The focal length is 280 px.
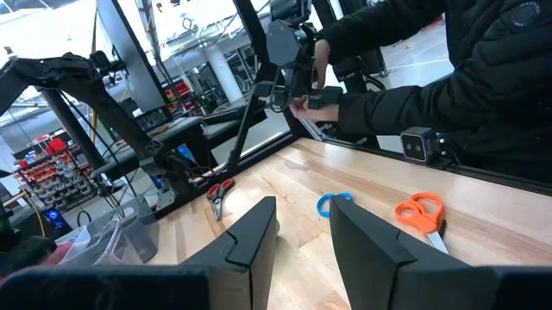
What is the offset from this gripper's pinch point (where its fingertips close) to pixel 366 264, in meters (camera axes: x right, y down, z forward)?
(0.013, 0.009, -0.037)

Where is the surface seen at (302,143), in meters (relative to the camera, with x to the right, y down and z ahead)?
(0.064, -0.039, 0.752)

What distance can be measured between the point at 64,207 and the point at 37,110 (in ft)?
4.899

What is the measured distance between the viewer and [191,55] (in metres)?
3.981

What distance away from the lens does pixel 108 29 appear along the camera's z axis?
3.187 feet

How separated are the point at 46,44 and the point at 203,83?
1.808 meters

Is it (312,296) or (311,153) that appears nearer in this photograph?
(312,296)

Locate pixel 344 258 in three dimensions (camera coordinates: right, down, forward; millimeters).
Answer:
(21, 32, 89)

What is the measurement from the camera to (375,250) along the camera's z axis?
6.7cm

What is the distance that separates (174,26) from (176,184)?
152.68 inches

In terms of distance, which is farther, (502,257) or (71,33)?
(71,33)

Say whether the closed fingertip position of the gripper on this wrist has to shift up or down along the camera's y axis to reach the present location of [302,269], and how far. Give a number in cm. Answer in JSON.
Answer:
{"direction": "down", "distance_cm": 11.4}

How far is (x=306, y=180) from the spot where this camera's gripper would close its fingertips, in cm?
43.8

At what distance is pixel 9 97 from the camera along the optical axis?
18.94 inches

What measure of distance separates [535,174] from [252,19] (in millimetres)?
639

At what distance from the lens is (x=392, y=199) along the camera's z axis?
14.95 inches

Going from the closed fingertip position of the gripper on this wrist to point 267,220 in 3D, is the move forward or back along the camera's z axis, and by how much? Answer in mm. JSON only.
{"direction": "back", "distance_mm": 27}

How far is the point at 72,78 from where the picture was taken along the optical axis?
55.9cm

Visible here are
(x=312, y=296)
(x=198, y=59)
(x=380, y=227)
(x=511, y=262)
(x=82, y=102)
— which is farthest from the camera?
(x=198, y=59)

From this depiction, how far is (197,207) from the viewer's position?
660mm

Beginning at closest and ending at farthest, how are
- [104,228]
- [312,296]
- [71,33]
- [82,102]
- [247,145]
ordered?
[312,296]
[104,228]
[82,102]
[247,145]
[71,33]

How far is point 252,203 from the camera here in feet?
1.823

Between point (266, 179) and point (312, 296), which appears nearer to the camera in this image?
point (312, 296)

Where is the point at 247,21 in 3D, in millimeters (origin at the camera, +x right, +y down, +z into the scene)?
(-78, -340, 694)

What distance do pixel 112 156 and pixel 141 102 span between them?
0.231 metres

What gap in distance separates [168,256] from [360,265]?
50.6cm

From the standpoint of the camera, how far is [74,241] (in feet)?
1.830
